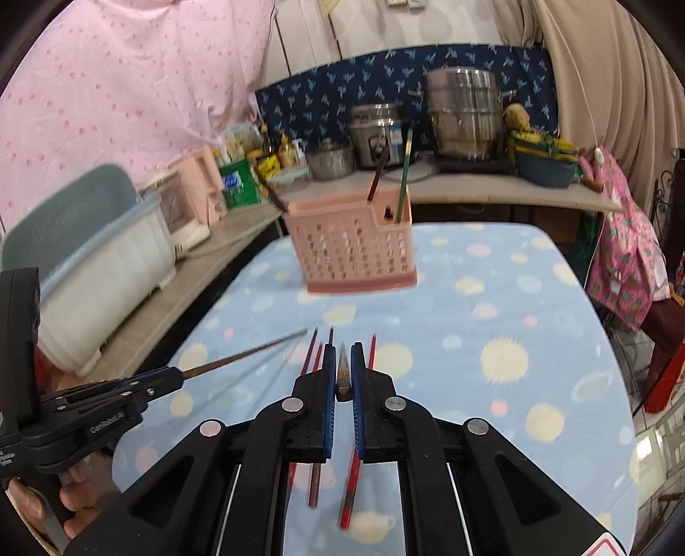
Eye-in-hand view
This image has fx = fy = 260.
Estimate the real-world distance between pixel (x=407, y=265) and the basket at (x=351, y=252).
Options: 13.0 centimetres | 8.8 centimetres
8.8 centimetres
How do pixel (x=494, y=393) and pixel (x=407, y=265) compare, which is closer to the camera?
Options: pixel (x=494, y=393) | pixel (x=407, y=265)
pixel (x=494, y=393)
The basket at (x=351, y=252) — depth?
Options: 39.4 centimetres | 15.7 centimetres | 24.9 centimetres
39.4 centimetres
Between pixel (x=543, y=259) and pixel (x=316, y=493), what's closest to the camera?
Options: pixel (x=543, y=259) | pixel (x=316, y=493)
pixel (x=316, y=493)
